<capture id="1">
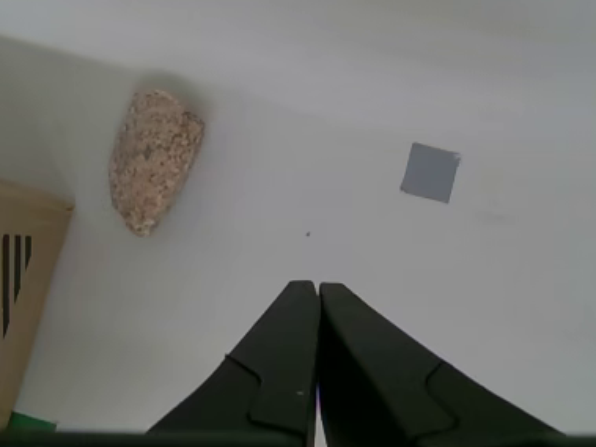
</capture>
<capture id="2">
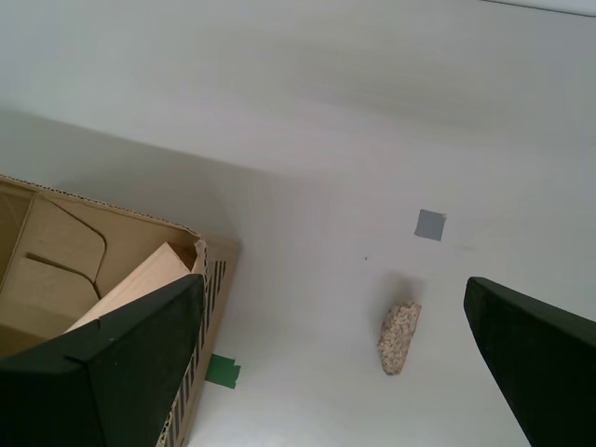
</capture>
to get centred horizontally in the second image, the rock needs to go left.
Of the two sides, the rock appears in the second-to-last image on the left.
